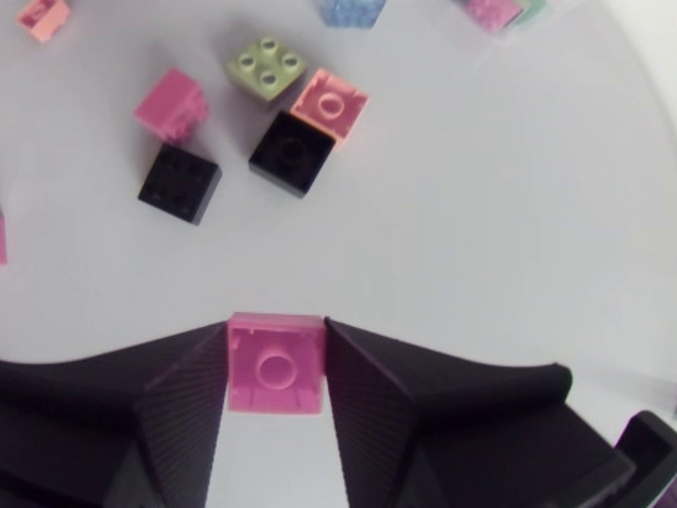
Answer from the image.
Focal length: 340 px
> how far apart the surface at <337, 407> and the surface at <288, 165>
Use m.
0.112
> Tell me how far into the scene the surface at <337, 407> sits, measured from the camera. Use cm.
8.7
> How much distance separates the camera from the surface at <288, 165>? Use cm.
15.7
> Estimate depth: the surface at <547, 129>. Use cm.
22.3
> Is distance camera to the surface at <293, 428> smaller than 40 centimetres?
yes
